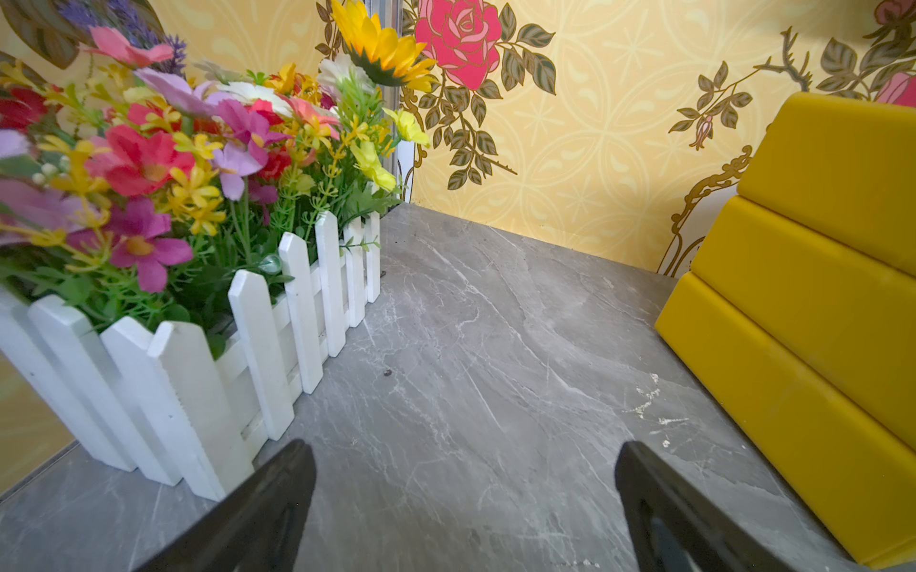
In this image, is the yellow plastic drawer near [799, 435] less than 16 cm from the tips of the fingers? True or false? false
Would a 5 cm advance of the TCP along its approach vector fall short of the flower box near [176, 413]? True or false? false
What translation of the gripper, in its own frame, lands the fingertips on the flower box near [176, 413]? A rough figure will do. Shift 12 cm left, 2 cm down and 3 cm forward.
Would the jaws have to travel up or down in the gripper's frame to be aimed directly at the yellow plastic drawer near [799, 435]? The gripper should go down.
